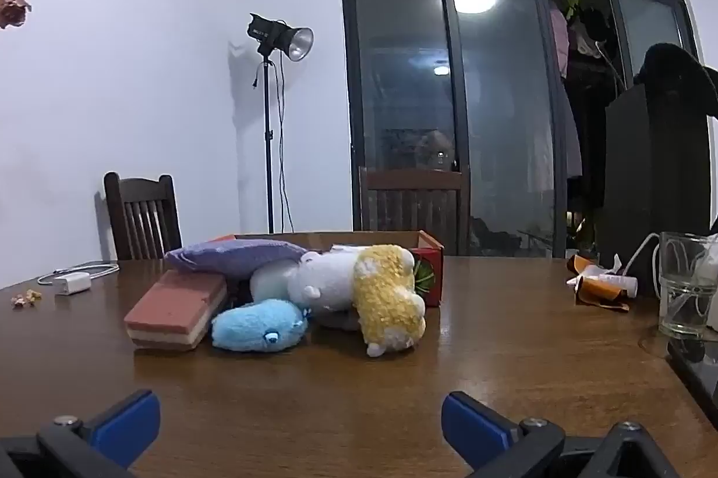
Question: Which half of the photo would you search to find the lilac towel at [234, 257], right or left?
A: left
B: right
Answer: A

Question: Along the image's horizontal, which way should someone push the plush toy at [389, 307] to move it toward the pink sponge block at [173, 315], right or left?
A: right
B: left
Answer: B

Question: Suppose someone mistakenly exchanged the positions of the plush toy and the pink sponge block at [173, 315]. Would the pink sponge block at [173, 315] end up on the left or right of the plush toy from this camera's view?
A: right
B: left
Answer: A

